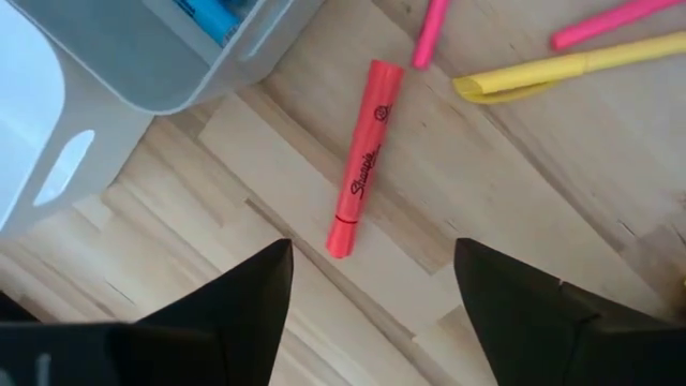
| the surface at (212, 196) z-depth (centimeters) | 24 |
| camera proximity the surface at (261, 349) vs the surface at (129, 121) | surface at (261, 349) |
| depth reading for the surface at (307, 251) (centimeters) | 24 |
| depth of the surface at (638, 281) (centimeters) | 21 |
